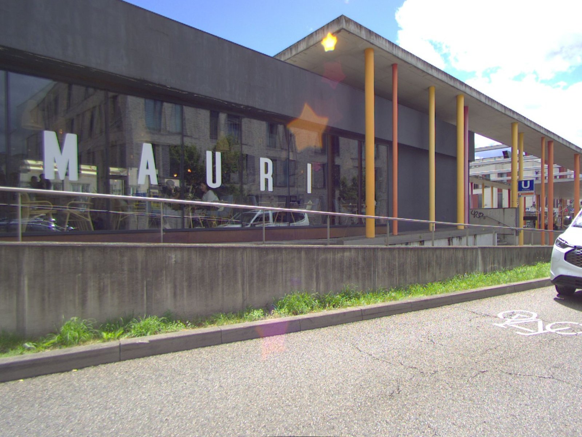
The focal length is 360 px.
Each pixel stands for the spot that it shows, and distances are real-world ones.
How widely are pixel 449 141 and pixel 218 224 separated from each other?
1118cm

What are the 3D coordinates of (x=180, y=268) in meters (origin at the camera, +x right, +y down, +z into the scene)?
(-1.40, 0.62, 4.63)

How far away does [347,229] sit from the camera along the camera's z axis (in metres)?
11.6

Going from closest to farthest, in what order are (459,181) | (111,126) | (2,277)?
1. (2,277)
2. (111,126)
3. (459,181)

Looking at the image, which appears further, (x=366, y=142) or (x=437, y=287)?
(x=366, y=142)

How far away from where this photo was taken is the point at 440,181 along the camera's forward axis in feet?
51.6

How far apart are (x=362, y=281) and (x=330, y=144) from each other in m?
6.95

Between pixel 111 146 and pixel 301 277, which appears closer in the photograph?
pixel 301 277

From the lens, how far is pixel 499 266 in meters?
8.91

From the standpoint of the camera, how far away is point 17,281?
3.88m

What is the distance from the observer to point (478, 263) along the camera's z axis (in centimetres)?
848

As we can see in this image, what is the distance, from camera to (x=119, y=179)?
17965 mm

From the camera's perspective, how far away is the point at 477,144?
2487 cm

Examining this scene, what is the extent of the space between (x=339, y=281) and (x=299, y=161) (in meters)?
29.9

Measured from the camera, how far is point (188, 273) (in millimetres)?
4677

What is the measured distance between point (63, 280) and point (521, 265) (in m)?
9.53

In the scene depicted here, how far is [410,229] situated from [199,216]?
24.8ft

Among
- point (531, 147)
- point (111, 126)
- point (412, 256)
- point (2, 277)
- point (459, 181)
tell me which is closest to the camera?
point (2, 277)

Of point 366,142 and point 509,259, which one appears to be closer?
point 509,259

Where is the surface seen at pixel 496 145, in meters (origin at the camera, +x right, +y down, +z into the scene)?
(14.18, -4.81, 24.12)

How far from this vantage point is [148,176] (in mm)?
7801

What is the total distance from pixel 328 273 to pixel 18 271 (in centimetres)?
398

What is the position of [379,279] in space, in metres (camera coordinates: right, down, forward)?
(1.60, 1.07, 6.41)
